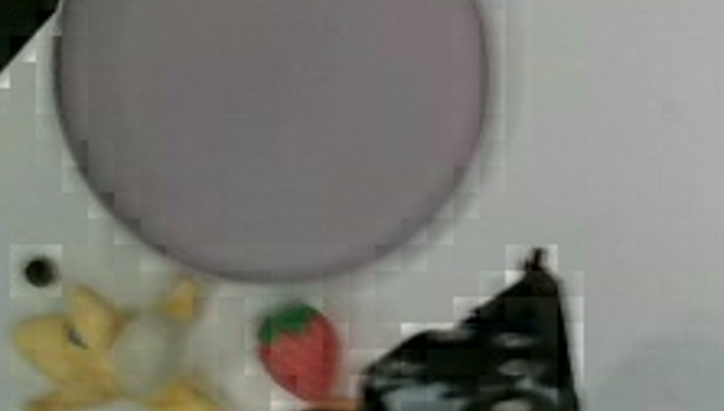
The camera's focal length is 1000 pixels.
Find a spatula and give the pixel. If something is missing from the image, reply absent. absent
Do you see a strawberry anywhere? Yes.
Would you say the point at (x=644, y=86) lies more than 31 centimetres from where the camera is? Yes.
